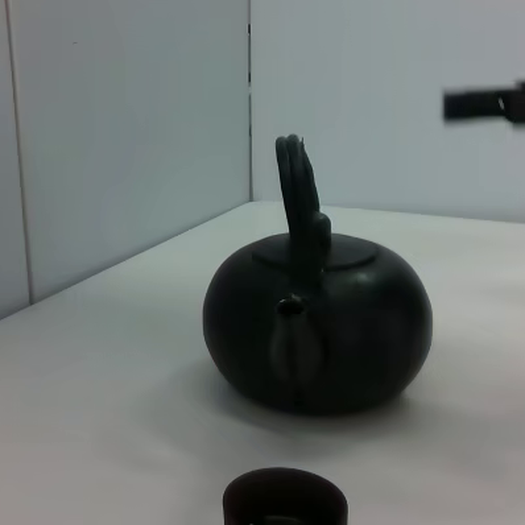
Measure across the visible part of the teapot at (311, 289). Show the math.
Actual span ≈ 11.6 cm
Edge pixels: (219, 370), (367, 241)
Span in pixels = √((367 − 219)² + (370 − 241)²) = 196 px
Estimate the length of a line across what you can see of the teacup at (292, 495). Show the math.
Actual span ≈ 5.0 cm
Edge pixels: (223, 495), (344, 495)
Span in pixels = 344 − 223 = 121 px
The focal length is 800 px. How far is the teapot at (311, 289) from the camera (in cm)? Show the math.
Distance from the camera = focal length × actual span / span in pixels = 800 × 11.6 / 196 = 47.3 cm
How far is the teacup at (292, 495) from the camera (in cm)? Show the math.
Distance from the camera = focal length × actual span / span in pixels = 800 × 5.0 / 121 = 33.1 cm
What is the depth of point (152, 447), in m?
0.436
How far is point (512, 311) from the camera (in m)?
0.603
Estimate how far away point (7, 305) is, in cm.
64.6
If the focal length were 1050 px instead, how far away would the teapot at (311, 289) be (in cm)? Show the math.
Distance from the camera = focal length × actual span / span in pixels = 1050 × 11.6 / 196 = 62.1 cm
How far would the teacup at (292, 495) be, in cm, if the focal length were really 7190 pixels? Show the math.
Distance from the camera = focal length × actual span / span in pixels = 7190 × 5.0 / 121 = 297.1 cm
